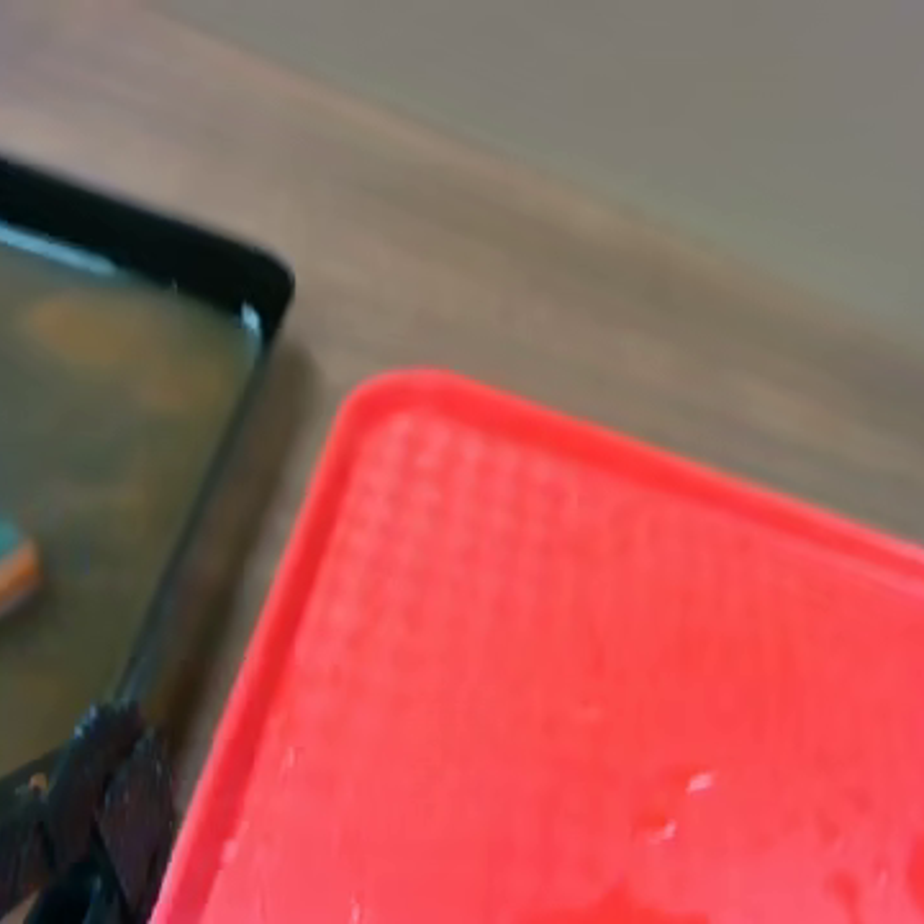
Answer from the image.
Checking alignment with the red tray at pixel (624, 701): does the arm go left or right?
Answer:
right
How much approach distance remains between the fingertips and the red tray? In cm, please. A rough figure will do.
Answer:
about 19 cm
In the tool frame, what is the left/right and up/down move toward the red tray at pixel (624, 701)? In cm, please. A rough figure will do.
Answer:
2 cm right, then 16 cm down
